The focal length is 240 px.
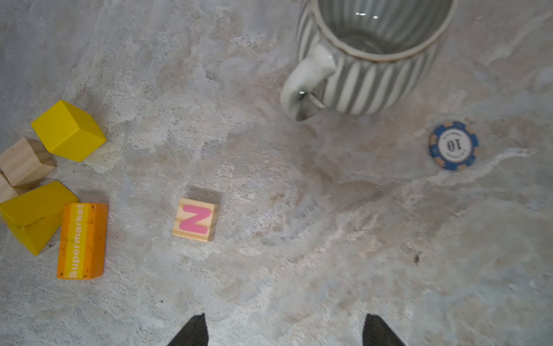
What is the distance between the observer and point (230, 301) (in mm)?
196

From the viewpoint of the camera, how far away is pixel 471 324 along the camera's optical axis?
0.181 metres

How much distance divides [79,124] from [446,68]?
1.043 feet

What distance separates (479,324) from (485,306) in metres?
0.015

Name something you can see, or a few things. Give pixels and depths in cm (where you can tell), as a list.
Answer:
- blue poker chip [453, 145]: 20.5 cm
- grey ribbed cup [371, 35]

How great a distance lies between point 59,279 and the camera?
0.641ft

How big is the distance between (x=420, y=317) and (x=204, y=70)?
0.275 meters

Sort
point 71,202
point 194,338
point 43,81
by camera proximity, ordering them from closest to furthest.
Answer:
point 194,338 → point 71,202 → point 43,81

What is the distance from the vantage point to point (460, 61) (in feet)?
0.722

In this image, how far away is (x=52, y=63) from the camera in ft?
0.802

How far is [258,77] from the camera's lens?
229 mm

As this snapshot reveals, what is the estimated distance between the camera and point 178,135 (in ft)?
0.736

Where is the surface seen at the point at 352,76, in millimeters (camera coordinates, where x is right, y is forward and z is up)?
(47, 153, 55)

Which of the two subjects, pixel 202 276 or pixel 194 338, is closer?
pixel 194 338

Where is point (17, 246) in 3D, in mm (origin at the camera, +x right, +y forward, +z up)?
(-231, 216, -61)

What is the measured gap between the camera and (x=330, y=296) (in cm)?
19.2
